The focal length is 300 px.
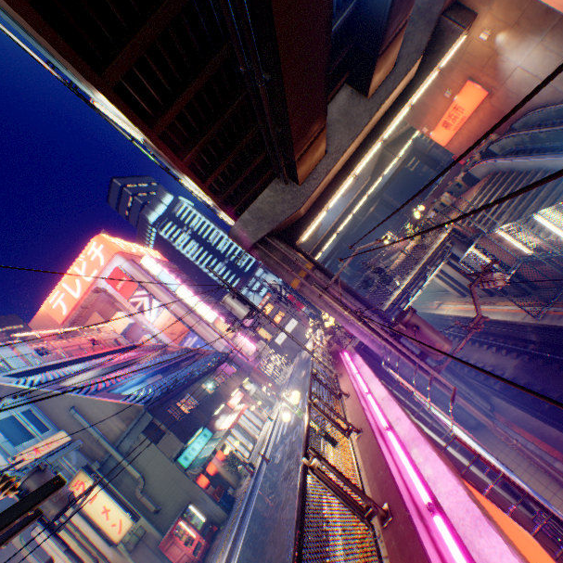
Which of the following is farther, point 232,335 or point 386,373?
point 232,335

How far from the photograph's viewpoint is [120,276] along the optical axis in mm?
39493

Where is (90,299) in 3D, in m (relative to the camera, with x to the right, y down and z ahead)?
(-24.92, 2.31, 38.48)

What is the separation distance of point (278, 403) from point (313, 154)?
24.7m

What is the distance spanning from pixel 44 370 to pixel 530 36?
37.7 m

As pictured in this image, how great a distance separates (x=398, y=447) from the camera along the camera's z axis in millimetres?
5163

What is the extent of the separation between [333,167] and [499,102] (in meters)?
13.3

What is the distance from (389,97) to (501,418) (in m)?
15.9

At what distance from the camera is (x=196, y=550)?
45.3 ft

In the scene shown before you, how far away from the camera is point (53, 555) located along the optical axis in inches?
432

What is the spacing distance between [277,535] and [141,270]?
125ft

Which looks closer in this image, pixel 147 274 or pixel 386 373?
pixel 386 373

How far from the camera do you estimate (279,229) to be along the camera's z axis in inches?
623

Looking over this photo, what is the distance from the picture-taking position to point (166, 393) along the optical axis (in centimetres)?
1904

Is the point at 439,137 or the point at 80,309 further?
the point at 80,309

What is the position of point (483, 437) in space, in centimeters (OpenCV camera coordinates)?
(903, 697, 1318)

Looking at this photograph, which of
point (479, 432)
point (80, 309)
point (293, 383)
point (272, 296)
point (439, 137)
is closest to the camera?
point (479, 432)

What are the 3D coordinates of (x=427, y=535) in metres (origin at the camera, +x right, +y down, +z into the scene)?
(1.67, 2.93, 3.37)

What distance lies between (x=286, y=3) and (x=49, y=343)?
31.2 meters

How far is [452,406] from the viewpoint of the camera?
14136 mm

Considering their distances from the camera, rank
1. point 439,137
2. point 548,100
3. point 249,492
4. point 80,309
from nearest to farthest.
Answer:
point 249,492 → point 548,100 → point 439,137 → point 80,309

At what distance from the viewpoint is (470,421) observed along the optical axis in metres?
14.0

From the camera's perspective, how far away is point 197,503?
15990 millimetres
